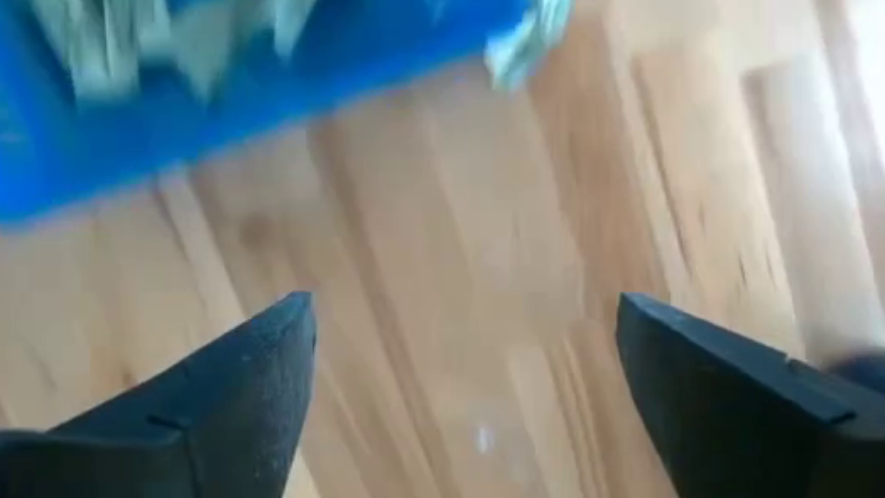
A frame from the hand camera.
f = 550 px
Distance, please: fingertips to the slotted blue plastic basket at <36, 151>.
around 15.5 cm
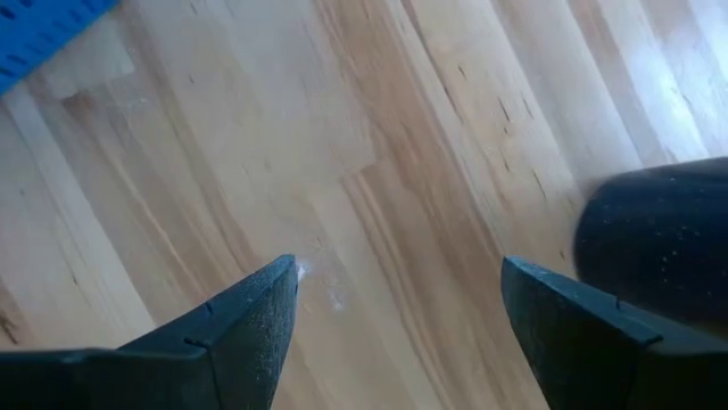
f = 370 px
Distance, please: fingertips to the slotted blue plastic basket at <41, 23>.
around 17.4 cm
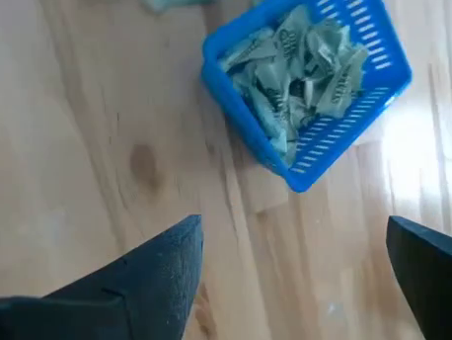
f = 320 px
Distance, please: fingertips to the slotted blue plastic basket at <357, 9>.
around 21.3 cm
